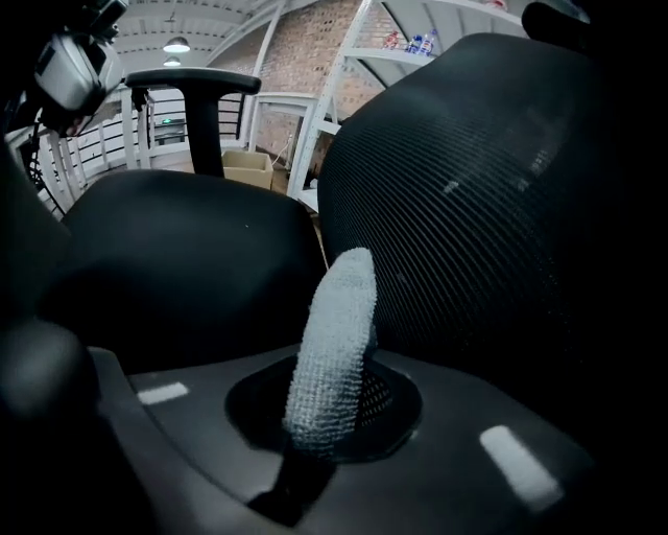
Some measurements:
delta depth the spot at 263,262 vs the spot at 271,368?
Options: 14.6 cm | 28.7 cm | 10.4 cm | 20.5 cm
10.4 cm
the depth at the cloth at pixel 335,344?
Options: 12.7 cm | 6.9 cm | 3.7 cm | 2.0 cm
6.9 cm
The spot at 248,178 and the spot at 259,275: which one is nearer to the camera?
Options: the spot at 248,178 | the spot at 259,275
the spot at 259,275
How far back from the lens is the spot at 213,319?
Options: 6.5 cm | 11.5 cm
11.5 cm
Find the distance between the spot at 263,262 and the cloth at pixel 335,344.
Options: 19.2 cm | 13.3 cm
13.3 cm
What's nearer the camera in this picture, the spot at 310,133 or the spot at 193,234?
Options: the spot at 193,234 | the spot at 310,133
the spot at 193,234
